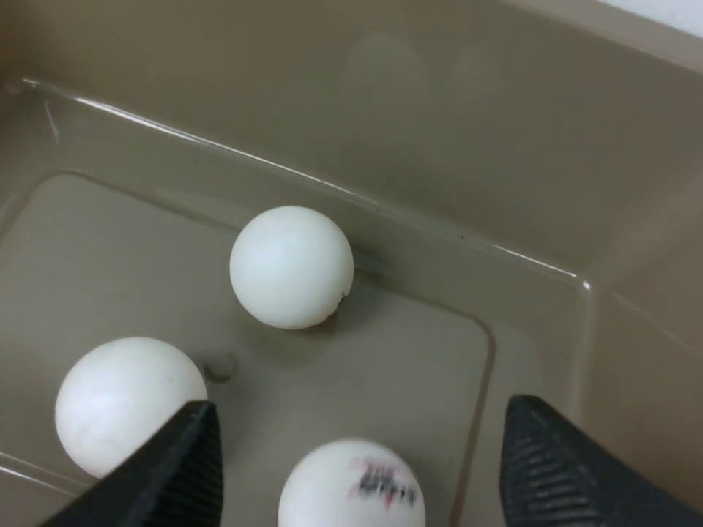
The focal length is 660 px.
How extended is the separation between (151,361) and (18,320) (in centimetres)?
6.6

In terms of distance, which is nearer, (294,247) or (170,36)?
(294,247)

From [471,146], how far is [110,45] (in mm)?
133

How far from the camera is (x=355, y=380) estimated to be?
0.219 m

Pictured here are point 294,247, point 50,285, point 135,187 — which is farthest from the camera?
point 135,187

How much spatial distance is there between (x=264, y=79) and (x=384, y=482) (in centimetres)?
14.3

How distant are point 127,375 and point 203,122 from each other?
4.65 inches

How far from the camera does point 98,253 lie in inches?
8.96

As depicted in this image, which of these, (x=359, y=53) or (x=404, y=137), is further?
(x=404, y=137)

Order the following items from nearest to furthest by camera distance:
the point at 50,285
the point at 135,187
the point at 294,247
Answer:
the point at 294,247
the point at 50,285
the point at 135,187

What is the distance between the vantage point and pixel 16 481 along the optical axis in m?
0.189

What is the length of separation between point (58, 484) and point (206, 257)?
0.280ft

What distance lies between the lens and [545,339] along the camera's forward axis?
0.239m

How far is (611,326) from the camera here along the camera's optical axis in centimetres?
23.8

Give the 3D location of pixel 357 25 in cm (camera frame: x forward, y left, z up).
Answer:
(20.6, -0.2, 7.3)

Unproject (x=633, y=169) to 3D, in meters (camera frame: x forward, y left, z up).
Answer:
(0.217, -0.091, 0.030)

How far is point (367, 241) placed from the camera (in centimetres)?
24.7

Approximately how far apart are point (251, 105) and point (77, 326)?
0.099 m

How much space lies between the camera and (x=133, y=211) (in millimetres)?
238

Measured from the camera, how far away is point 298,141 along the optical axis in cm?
25.1

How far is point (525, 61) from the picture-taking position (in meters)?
0.199

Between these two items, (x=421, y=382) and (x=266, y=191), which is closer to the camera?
(x=421, y=382)

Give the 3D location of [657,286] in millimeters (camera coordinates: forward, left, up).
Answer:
(226, -103, -8)
